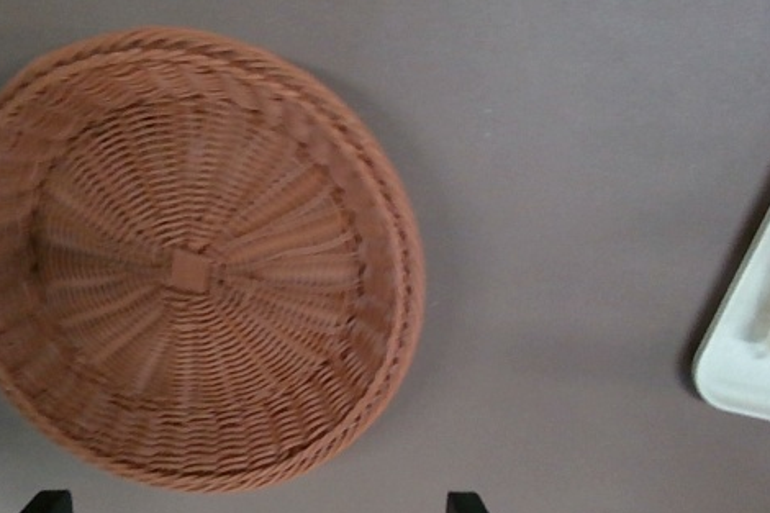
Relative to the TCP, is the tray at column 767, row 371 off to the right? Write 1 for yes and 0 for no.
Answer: 1
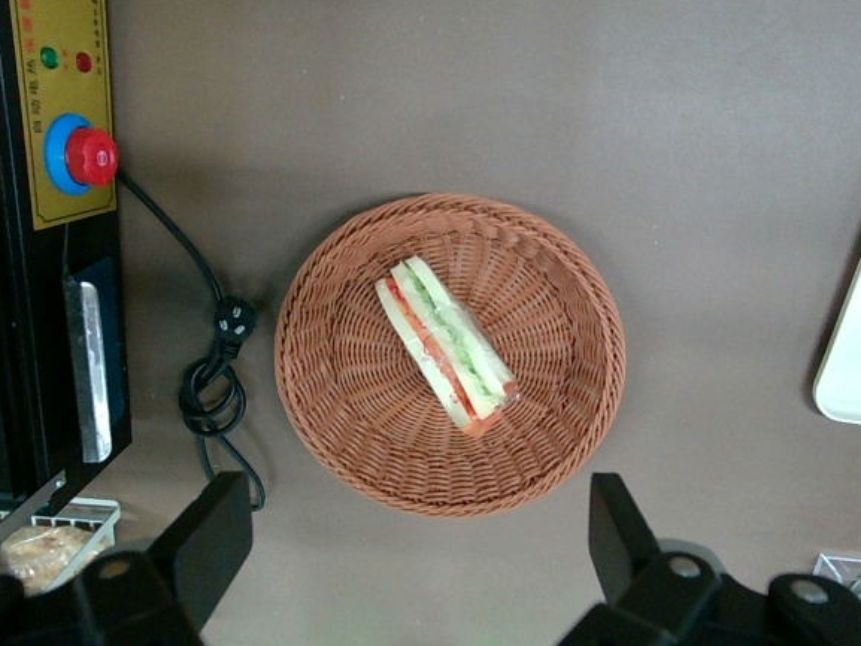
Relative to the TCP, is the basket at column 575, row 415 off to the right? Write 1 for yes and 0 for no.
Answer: 1
